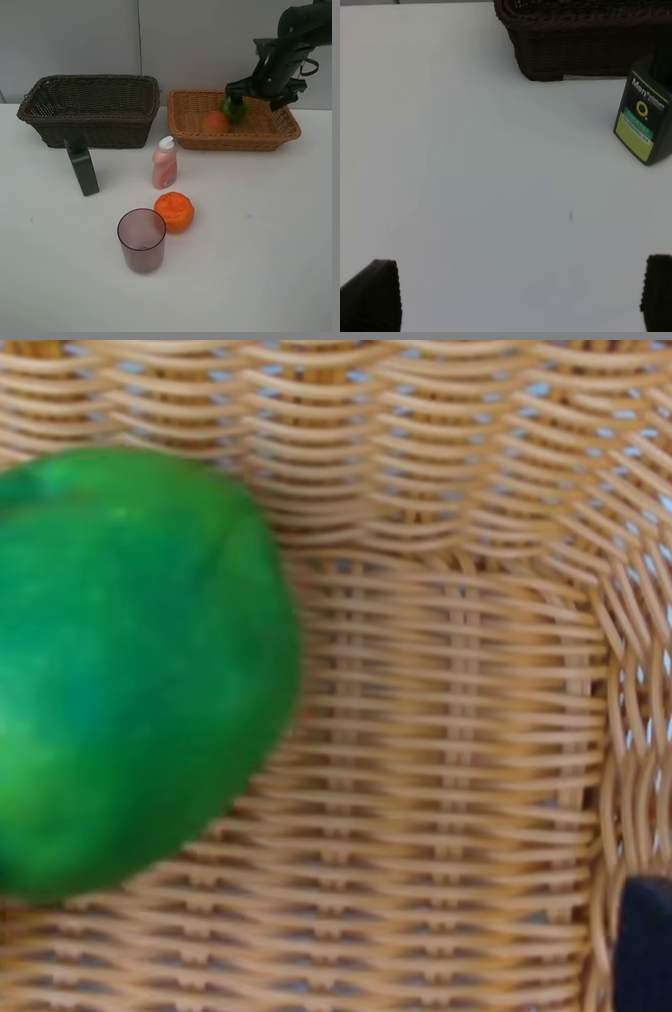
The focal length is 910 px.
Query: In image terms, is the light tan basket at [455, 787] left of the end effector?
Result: No
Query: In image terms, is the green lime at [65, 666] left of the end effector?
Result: Yes
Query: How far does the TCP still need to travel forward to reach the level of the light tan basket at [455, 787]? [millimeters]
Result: 88 millimetres
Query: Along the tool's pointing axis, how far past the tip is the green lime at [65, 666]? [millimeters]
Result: 28 millimetres
